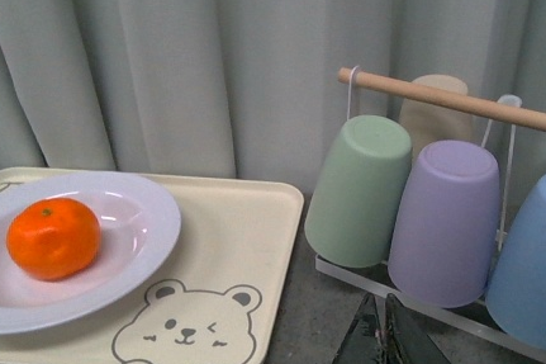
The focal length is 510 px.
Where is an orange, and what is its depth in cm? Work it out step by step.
Location: (53, 237)
Endpoints: (38, 202), (70, 274)
Apparent span = √((70 − 38)² + (274 − 202)²) = 79 px
Physical span ≈ 7.1 cm
Distance from the camera = focal length × physical span / apparent span = 510 × 7.1 / 79 = 45.8 cm
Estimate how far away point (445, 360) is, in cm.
8.0
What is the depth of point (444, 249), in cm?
34.4
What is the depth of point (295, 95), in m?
0.533
